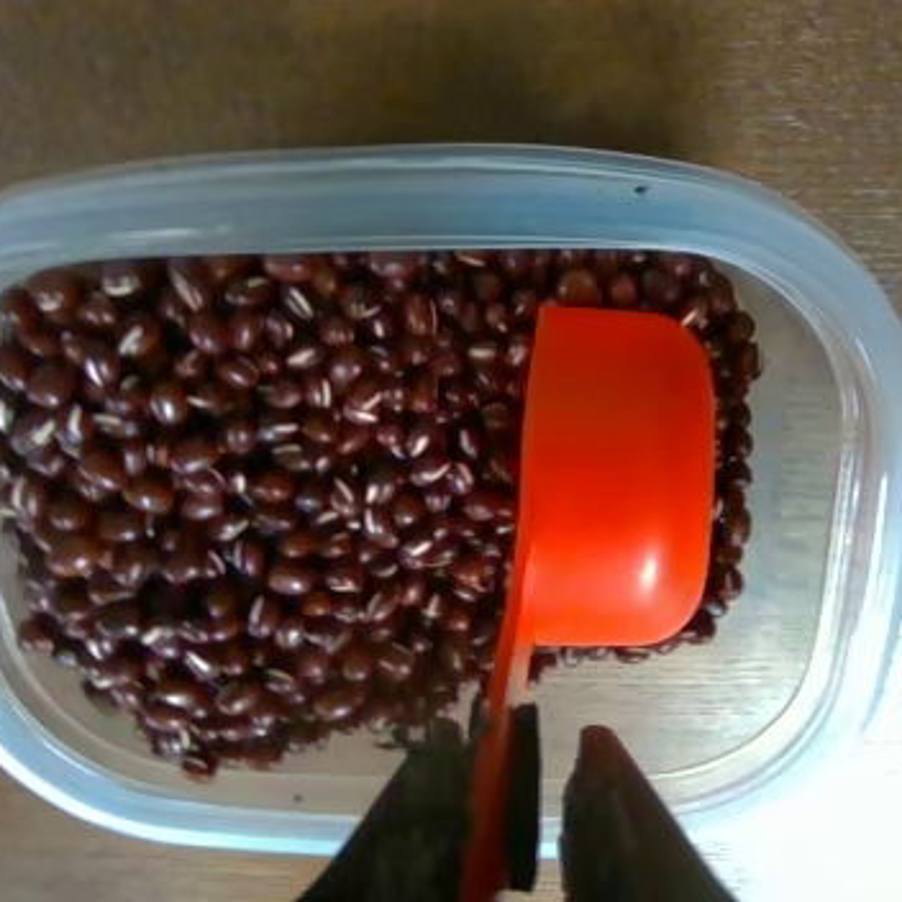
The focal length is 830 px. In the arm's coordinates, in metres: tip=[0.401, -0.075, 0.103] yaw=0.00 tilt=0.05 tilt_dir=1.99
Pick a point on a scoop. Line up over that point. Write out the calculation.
Scoop: at (611, 475)
Spot straight below the gripper: (533, 603)
Error right in the picture ≈ 0.011 m
Error up in the picture ≈ 0.019 m
Picture right, in the arm's axes = (cos(yaw), sin(yaw)) = (cos(0.00), sin(0.00)) = (1.000, 0.000)
Picture up, in the arm's axes = (-sin(yaw), cos(yaw)) = (0.000, 1.000)
Move = error right × picture right + error up × picture up = 0.011 × (1.000, 0.000) + 0.019 × (0.000, 1.000) = (0.011, 0.019) m
New position = tip + move = (0.401, -0.075) + (0.011, 0.019) = (0.412, -0.056) m
Distance to move = √(0.011² + 0.019²) = 0.022 m
Lined up already (within 0.02 m)? 0.022 ≥ 0.02, so no
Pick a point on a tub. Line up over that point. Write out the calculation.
Tub: at (841, 306)
Spot straight below the gripper: (533, 603)
Error right in the picture ≈ 0.040 m
Error up in the picture ≈ 0.046 m
Picture right, in the arm's axes = (cos(yaw), sin(yaw)) = (cos(0.00), sin(0.00)) = (1.000, 0.000)
Picture up, in the arm's axes = (-sin(yaw), cos(yaw)) = (0.000, 1.000)
Move = error right × picture right + error up × picture up = 0.040 × (1.000, 0.000) + 0.046 × (0.000, 1.000) = (0.040, 0.046) m
New position = tip + move = (0.401, -0.075) + (0.040, 0.046) = (0.441, -0.029) m
Distance to move = √(0.040² + 0.046²) = 0.061 m
Lined up already (within 0.02 m)? 0.061 ≥ 0.02, so no
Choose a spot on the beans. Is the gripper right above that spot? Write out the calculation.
Beans: at (252, 513)
Spot straight below the gripper: (533, 603)
Error right in the picture ≈ -0.049 m
Error up in the picture ≈ 0.005 m
Picture right, in the arm's axes = (cos(yaw), sin(yaw)) = (cos(0.00), sin(0.00)) = (1.000, 0.000)
Picture up, in the arm's axes = (-sin(yaw), cos(yaw)) = (0.000, 1.000)
Move = error right × picture right + error up × picture up = -0.049 × (1.000, 0.000) + 0.005 × (0.000, 1.000) = (-0.049, 0.005) m
New position = tip + move = (0.401, -0.075) + (-0.049, 0.005) = (0.352, -0.070) m
Distance to move = √((-0.049)² + 0.005²) = 0.049 m
Lined up (within 0.02 m)? 0.049 ≥ 0.02, so no
